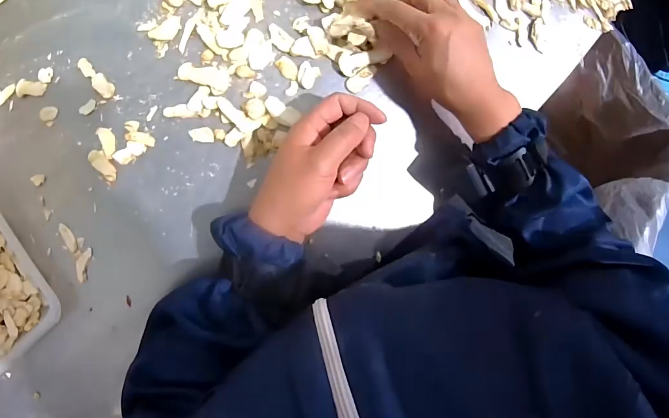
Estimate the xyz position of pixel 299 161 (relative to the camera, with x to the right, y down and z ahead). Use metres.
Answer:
(-0.027, -0.037, 0.312)

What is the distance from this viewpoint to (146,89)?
1.165 feet

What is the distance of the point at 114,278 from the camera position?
36.6cm

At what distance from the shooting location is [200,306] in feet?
1.069

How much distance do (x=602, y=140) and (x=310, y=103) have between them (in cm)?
77.5

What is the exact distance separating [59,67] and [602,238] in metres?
0.565

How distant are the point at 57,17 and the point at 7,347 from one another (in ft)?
1.301

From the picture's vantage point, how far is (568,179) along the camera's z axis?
1.059 ft

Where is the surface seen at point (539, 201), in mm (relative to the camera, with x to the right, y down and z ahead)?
(193, -3, 341)

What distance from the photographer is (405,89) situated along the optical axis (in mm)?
402

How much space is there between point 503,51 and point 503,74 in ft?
0.089

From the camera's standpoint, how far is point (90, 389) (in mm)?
376

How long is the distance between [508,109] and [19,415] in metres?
0.680

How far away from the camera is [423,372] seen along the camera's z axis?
21.0cm

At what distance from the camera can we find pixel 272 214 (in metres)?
0.324

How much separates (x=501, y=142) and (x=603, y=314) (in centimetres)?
17.5

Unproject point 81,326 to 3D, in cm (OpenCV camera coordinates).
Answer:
(-27.1, 13.9, 36.3)

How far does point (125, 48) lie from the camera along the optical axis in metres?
0.346
